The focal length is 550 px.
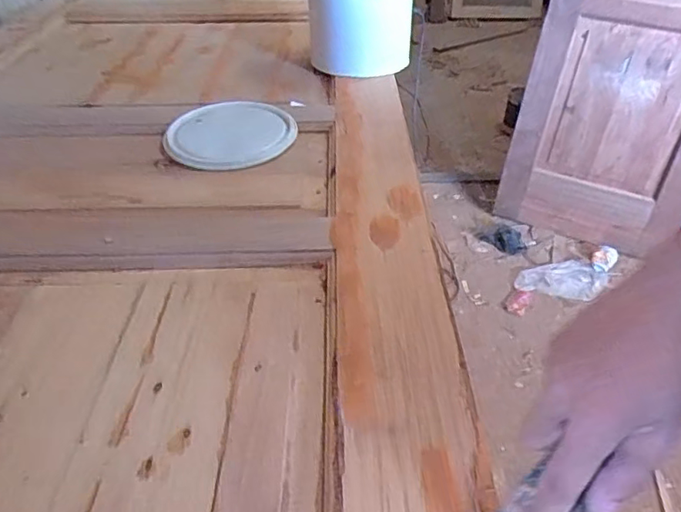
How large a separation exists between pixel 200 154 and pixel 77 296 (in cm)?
26.3

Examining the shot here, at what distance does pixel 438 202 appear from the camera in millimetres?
2263

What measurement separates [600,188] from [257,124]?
157.8 centimetres

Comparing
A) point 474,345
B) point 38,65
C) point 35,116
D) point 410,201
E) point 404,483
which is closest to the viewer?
point 404,483

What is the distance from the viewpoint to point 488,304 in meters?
1.756

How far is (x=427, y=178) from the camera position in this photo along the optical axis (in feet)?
7.719

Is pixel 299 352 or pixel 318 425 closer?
pixel 318 425

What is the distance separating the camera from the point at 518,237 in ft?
6.715

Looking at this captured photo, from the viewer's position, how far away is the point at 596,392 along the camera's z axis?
288 millimetres

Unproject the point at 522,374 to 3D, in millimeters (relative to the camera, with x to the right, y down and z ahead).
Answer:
(499, 324, 1513)

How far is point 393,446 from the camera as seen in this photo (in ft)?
1.236

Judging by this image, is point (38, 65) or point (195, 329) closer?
point (195, 329)

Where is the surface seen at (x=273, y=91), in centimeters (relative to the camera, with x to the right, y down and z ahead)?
(-11.5, -28.0, 94.1)

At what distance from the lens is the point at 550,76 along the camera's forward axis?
1898 mm

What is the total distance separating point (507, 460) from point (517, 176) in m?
1.115

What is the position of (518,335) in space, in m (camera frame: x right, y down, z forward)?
(0.529, 0.237, 1.638)

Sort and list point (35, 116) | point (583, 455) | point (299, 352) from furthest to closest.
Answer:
point (35, 116) → point (299, 352) → point (583, 455)

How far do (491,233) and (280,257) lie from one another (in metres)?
1.637

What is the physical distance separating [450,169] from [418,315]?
2.451m

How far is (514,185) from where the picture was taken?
2.076 meters

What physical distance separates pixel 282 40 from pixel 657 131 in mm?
1349

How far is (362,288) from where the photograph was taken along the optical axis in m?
0.506

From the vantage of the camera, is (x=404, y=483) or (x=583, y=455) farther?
(x=404, y=483)
